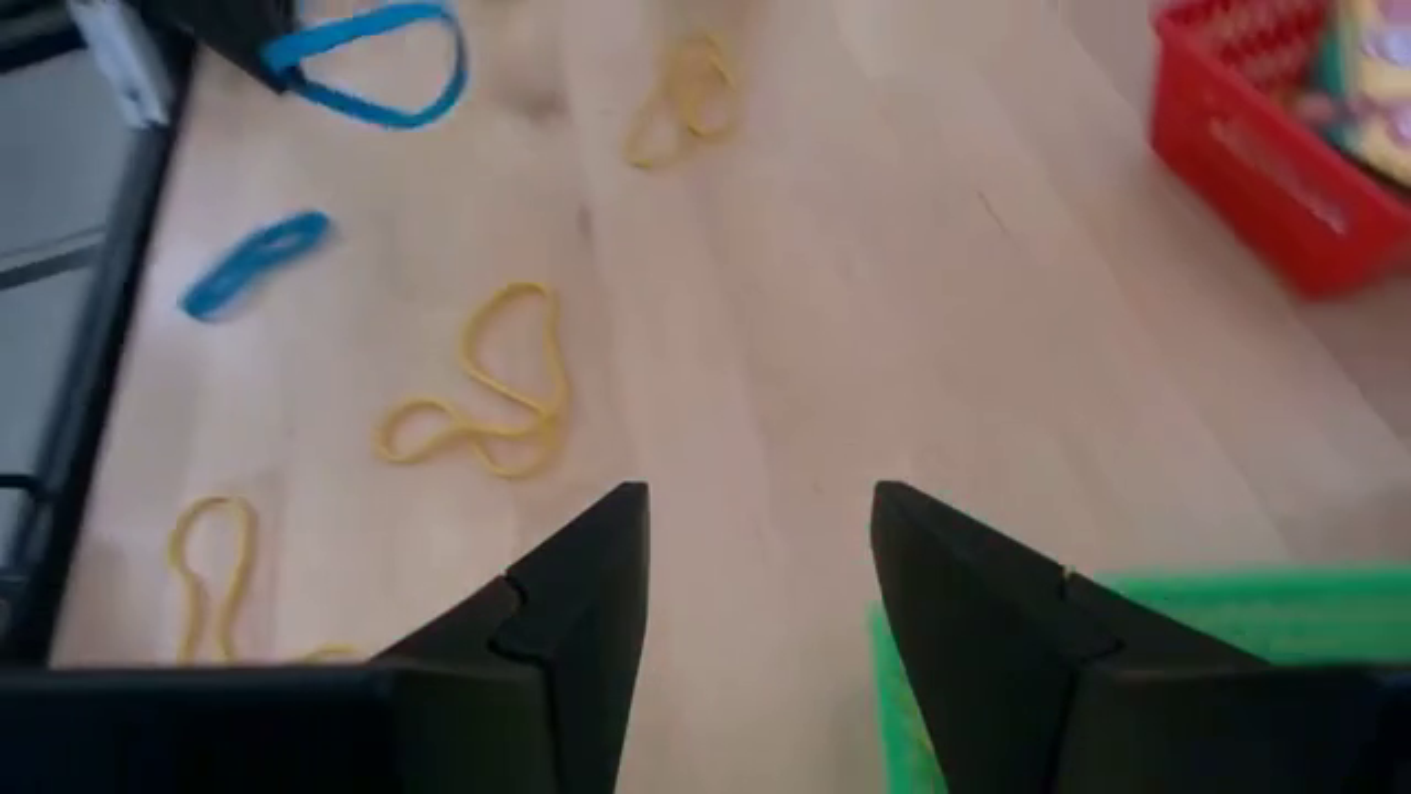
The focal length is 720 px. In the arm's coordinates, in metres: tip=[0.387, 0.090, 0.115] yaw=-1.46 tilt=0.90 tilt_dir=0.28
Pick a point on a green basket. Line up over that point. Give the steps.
Green basket: pixel (1306, 616)
Where the gripper would land: (824, 662)
Offset right in the picture: about 0.118 m
Offset up in the picture: about 0.001 m
Picture right, in the arm's axes = (cos(yaw), sin(yaw)) = (cos(-1.46), sin(-1.46)) = (0.111, -0.994)
Picture up, in the arm's axes = (-sin(yaw), cos(yaw)) = (0.994, 0.111)
Move = offset right * picture right + offset up * picture up = 0.118 * (0.111, -0.994) + 0.001 * (0.994, 0.111) = (0.014, -0.117) m
Target = tip + move = (0.387, 0.090) + (0.014, -0.117) = (0.401, -0.027) m
Length of the move = sqrt(0.014^2 + (-0.117)^2) = 0.118 m
Lined up already (within 0.02 m)? 0.118 >= 0.02, so no
